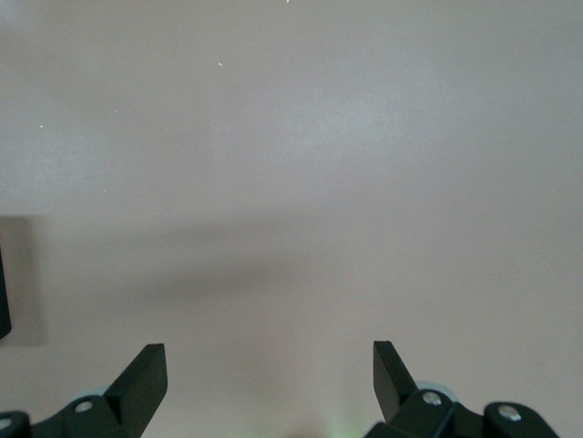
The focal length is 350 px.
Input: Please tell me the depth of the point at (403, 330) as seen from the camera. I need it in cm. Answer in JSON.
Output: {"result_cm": 66.0}
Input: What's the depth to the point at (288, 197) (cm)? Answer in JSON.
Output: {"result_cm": 62.5}
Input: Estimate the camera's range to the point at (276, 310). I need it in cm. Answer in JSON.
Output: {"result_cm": 65.8}
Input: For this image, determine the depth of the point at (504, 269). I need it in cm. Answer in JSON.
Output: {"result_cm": 64.1}
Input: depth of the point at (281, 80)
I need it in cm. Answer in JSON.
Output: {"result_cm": 59.5}
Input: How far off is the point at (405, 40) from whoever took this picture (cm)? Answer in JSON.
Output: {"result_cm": 58.3}
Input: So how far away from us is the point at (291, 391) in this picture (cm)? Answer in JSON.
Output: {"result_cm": 68.2}
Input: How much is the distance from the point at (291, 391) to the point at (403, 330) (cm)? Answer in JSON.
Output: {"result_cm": 24.4}
